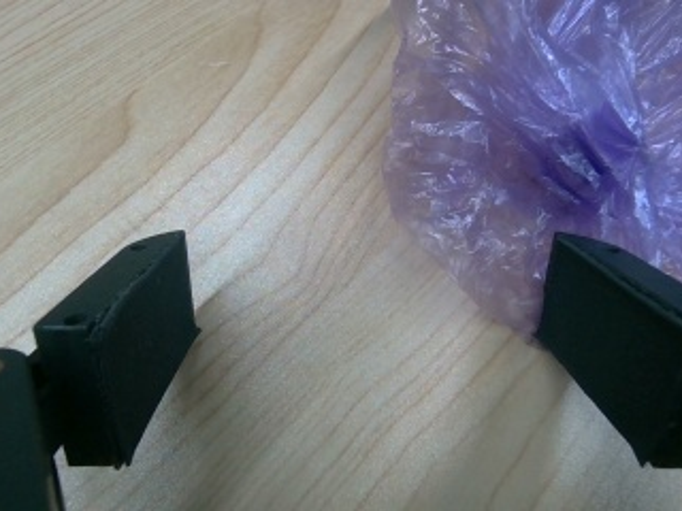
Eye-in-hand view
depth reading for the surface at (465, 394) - 10.0 centimeters
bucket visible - nope
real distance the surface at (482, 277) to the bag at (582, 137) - 4.3 centimeters
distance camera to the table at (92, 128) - 12.9 centimeters
